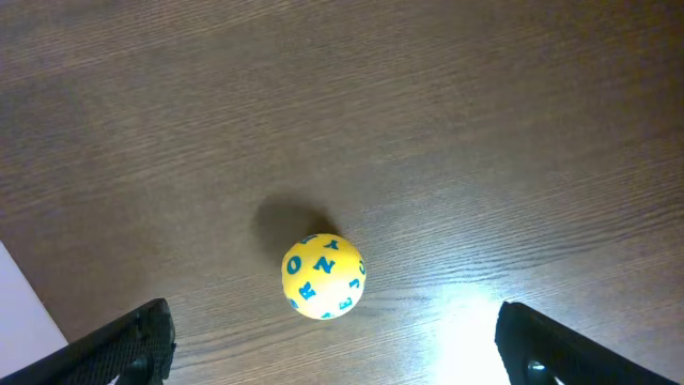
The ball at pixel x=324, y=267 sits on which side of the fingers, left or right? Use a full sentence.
From the hand's current position, the ball at pixel x=324, y=267 is to the left.
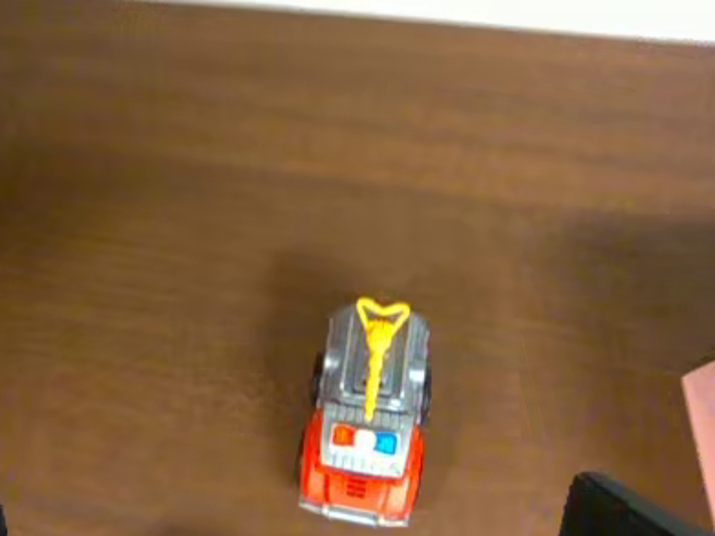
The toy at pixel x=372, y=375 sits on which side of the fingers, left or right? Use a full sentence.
From the hand's current position, the toy at pixel x=372, y=375 is to the right.
